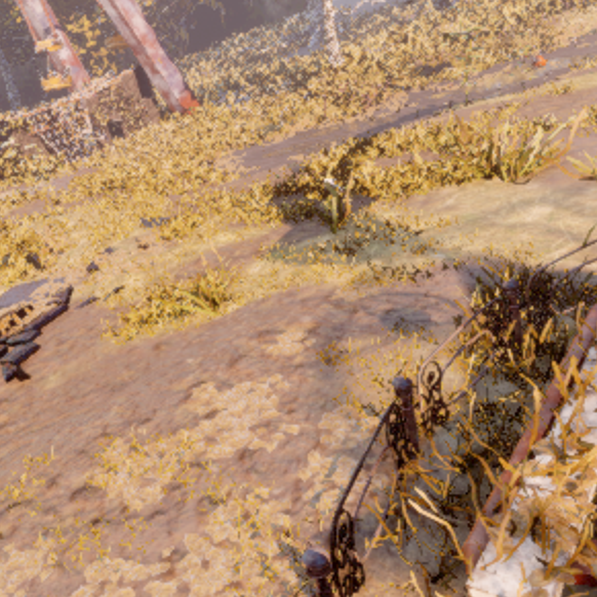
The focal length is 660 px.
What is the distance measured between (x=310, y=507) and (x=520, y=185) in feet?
29.0

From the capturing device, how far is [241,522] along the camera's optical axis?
5.47 m

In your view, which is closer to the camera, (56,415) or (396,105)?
(56,415)

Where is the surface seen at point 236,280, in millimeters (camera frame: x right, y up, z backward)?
(-1141, 337, -11544)

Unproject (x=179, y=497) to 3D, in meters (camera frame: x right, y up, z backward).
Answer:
(-1.10, -1.78, -5.89)

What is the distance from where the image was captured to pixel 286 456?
20.5ft

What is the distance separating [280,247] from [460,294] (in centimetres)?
438

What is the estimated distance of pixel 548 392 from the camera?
212 inches

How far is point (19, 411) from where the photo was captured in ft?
28.7

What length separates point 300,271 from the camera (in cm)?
1105

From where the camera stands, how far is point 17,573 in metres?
5.26

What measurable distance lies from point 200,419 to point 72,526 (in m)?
1.81

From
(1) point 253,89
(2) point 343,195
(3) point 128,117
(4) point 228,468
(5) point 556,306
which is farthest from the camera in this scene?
(1) point 253,89

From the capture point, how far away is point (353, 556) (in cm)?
467

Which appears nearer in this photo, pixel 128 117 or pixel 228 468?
pixel 228 468

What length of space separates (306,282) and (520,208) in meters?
3.71

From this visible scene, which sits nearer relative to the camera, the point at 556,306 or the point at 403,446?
the point at 403,446

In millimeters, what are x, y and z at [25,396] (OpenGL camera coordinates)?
(-4017, -1458, -9121)

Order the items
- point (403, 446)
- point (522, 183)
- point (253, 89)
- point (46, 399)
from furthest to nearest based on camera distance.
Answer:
point (253, 89) → point (522, 183) → point (46, 399) → point (403, 446)

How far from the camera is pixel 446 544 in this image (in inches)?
197

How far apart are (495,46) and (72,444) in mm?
33692

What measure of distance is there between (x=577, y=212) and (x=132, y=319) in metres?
7.09

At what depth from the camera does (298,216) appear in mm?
14013
